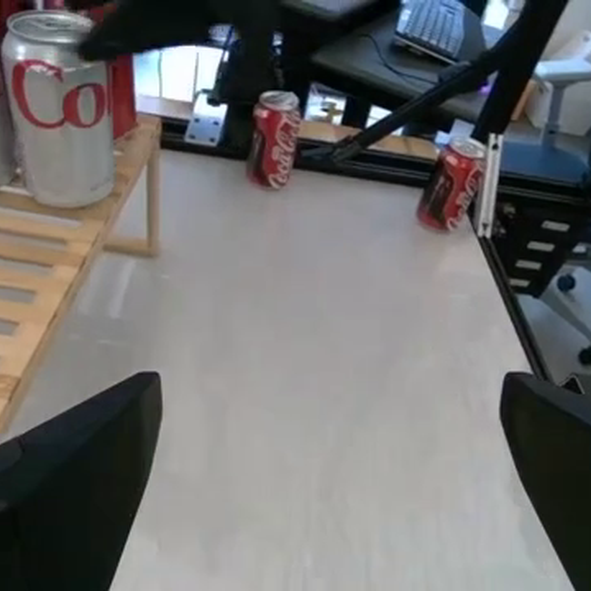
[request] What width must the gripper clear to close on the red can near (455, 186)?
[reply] 63 mm
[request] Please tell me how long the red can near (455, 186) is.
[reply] 128 mm
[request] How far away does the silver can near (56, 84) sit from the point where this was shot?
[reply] 321 mm
